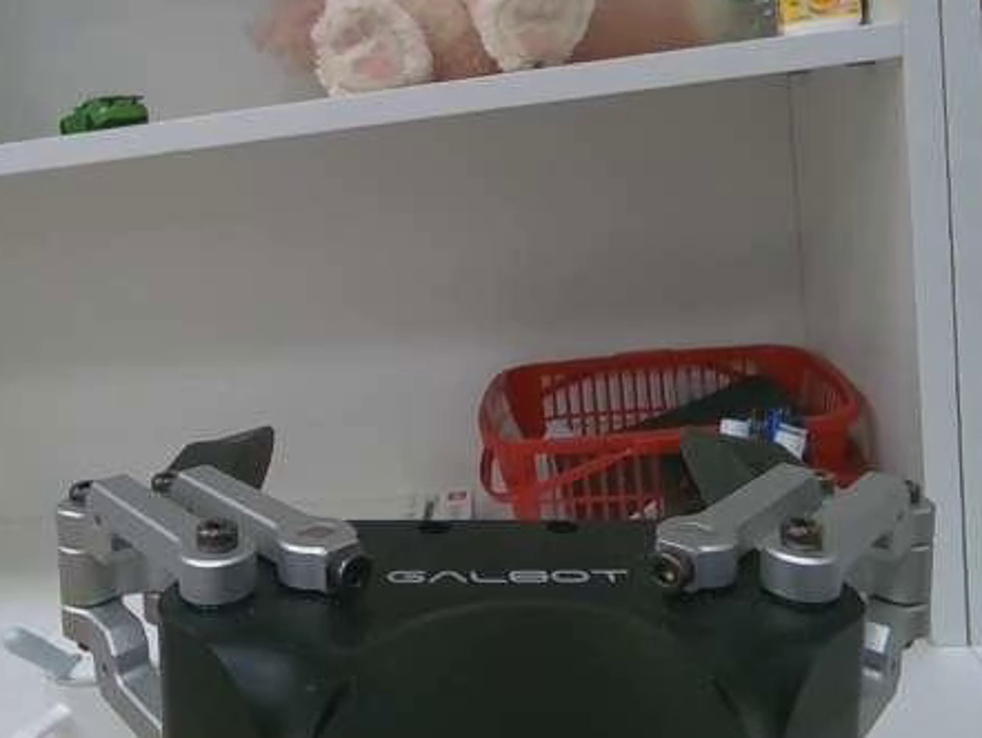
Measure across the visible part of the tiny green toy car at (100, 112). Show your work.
Real size ≈ 5.8 cm
Opposite edges: (63, 119), (144, 106)
Size in the image = √((144 − 63)² + (119 − 106)²) = 82 px
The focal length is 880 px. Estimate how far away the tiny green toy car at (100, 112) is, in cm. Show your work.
Depth = focal length × real size / size in the image = 880 × 5.8 / 82 = 62.2 cm
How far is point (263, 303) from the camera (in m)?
0.765
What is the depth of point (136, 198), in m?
0.767
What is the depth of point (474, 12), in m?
0.544
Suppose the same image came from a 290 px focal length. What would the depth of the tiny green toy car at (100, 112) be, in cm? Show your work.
Depth = focal length × real size / size in the image = 290 × 5.8 / 82 = 20.5 cm
